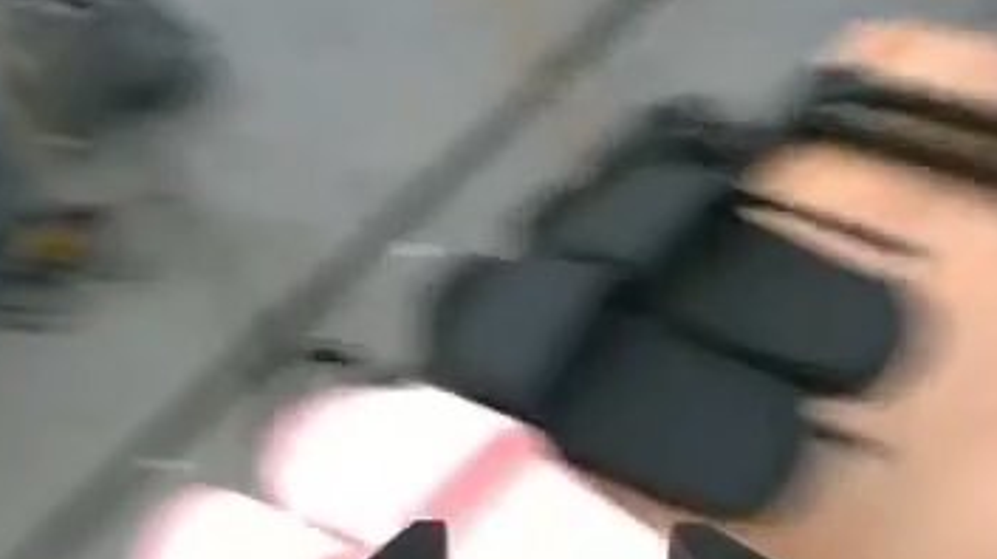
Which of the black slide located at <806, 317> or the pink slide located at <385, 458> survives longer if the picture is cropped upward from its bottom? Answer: The black slide
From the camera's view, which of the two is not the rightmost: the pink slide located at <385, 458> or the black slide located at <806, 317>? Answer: The pink slide
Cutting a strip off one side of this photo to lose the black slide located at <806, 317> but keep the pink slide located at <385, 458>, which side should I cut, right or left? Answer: Right
